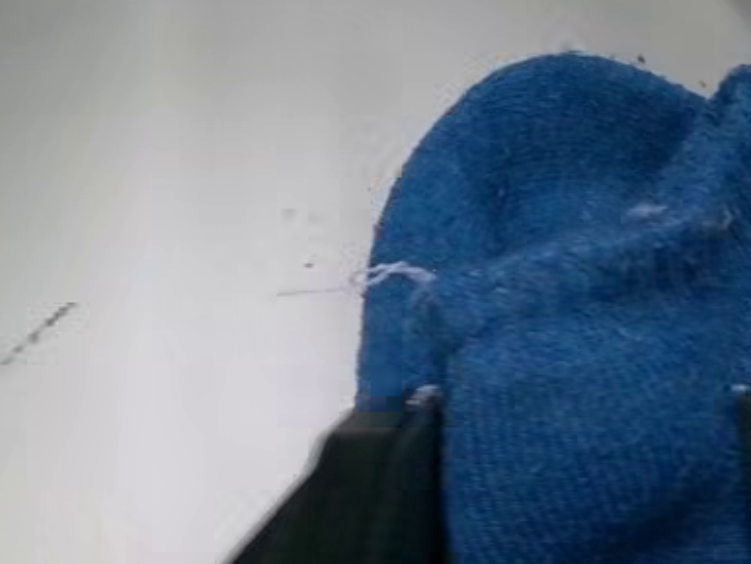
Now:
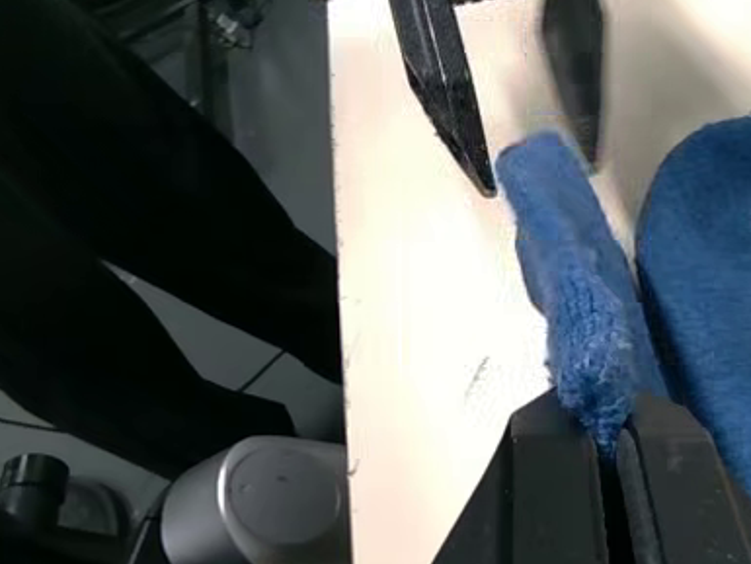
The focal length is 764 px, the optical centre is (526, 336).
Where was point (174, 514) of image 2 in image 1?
out of view
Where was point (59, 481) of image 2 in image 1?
out of view
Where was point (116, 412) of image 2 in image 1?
out of view
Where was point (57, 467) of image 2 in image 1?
out of view
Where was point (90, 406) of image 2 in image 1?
out of view
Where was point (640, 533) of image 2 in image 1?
on the gripper
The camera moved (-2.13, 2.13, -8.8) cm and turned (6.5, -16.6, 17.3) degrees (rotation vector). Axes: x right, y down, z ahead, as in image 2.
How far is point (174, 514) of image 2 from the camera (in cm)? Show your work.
Same point in image 1: out of view, so can't triangulate
Depth by eye: about 35.5 cm
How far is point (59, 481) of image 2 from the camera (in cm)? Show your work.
Same point in image 1: out of view, so can't triangulate
Depth by eye: about 55.1 cm
